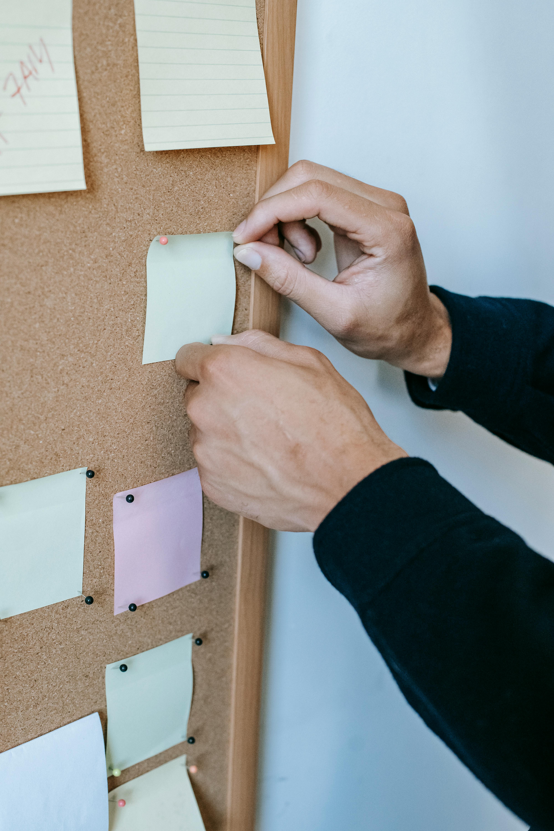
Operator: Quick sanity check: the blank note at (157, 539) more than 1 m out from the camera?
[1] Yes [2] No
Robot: 2
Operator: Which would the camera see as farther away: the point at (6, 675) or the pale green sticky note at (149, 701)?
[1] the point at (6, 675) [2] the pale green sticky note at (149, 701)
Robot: 2
